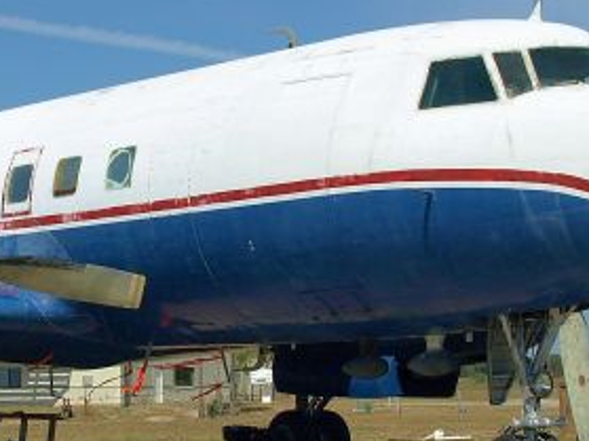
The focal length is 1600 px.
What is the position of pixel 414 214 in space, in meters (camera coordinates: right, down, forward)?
(1.08, -0.06, 14.47)

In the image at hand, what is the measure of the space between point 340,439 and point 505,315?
6.43 metres

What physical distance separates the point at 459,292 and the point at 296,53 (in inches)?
137

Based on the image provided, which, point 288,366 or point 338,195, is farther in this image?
point 288,366

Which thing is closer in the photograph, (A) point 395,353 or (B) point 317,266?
(B) point 317,266

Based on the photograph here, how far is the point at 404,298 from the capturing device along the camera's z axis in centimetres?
1514

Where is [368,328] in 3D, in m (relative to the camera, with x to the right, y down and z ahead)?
(0.74, 1.08, 16.19)

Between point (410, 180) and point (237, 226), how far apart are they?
208cm

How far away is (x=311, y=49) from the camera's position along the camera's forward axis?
54.7ft

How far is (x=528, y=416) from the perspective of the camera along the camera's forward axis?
14.7m

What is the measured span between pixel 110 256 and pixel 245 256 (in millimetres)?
1953

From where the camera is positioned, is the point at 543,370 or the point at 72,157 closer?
the point at 543,370

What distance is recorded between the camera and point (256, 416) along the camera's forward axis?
45.5 meters

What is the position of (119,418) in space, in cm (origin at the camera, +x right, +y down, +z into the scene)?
(-492, 558, 4479)

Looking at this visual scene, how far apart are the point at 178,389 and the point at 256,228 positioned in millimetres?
44191

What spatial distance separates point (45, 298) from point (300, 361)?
3.57m

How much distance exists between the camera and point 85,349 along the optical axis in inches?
730

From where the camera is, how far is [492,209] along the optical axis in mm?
14091

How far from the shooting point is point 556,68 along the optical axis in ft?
48.4

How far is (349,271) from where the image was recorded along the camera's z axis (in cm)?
1510

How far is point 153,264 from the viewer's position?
54.6ft
